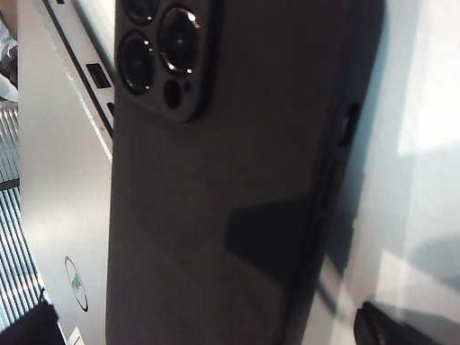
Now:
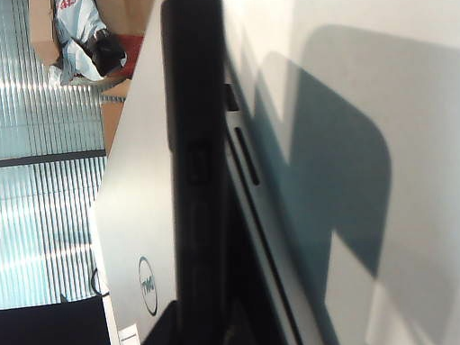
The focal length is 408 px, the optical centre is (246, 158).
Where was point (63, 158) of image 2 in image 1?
[0, 189]
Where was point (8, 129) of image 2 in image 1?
out of view
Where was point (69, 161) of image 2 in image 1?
[7, 191]
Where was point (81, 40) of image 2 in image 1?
out of view
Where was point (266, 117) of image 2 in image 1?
hidden
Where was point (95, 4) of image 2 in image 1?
[4, 21]
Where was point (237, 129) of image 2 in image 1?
[110, 102]
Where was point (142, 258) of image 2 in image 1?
[66, 258]
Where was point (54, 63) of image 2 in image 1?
out of view
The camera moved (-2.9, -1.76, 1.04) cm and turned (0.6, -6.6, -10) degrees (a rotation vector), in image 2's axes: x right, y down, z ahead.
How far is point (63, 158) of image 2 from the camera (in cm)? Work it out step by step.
Same point in image 1: (0, 189)
Lens distortion: small
Without the rotation = (0, 189) rotated by (-0.6, 6.6, 10) degrees = (58, 155)
Disparity in x = 58 - 63 = -5 px, too small to triangulate
Depth by eye ≈ 214.2 cm
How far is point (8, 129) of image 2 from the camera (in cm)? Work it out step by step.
Same point in image 1: out of view, so can't triangulate
Depth by eye ≈ 202.4 cm
